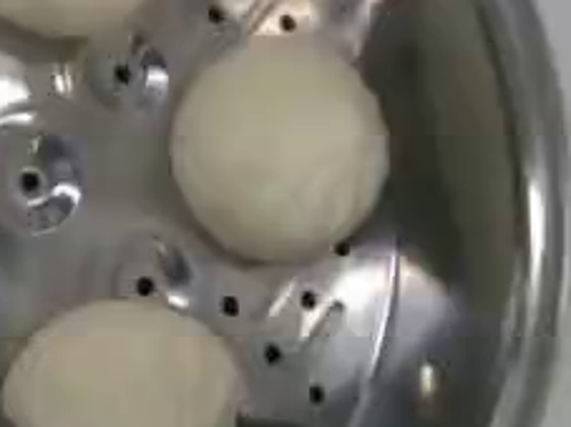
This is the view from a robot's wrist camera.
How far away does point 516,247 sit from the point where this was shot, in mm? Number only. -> 268
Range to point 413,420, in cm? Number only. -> 27.0
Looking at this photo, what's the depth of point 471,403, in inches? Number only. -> 10.0
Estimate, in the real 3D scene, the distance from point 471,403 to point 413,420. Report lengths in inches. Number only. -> 0.9
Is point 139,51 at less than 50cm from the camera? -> Yes.
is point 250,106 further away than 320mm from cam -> No.
